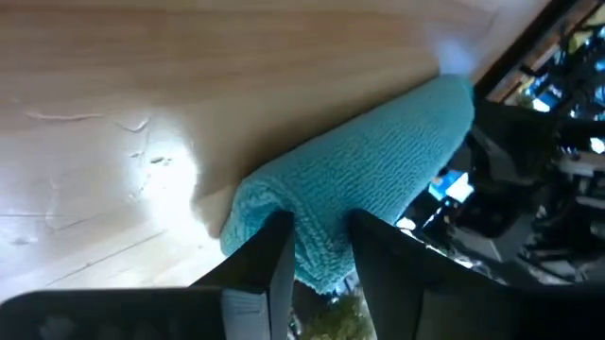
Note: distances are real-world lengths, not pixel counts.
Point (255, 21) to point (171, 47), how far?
Approx. 0.018 meters.

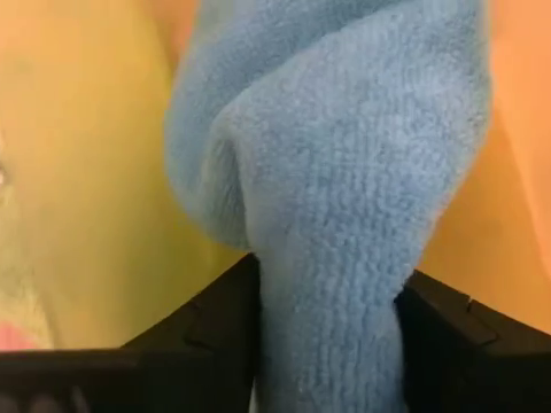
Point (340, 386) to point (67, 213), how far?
Approx. 0.128 meters.

